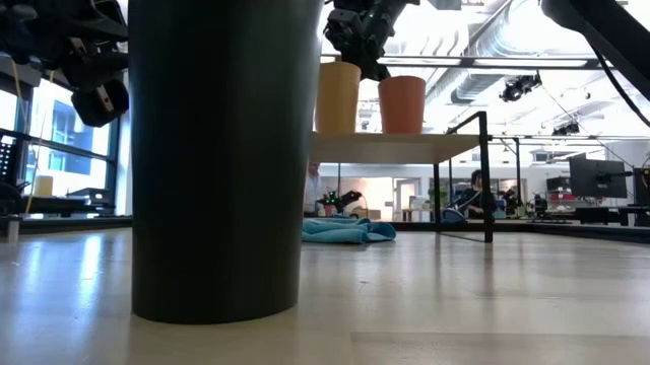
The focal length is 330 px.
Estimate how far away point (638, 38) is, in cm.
41.2
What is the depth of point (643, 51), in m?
0.409
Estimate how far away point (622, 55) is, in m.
0.419
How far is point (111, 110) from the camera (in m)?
0.404
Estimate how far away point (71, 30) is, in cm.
31.0
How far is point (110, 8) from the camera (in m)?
0.385
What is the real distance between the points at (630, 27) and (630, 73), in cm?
5.6
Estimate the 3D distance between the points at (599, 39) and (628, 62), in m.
0.048
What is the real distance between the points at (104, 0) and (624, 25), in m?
0.632
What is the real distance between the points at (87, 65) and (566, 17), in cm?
60.7
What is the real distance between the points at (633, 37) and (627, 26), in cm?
1.6
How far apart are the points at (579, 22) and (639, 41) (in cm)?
7.4
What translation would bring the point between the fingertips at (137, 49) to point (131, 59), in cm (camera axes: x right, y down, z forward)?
-0.9, 0.8, 0.5
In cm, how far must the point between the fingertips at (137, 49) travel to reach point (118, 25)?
2.6
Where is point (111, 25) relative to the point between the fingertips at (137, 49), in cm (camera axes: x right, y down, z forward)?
-2.0, -1.9, -0.9
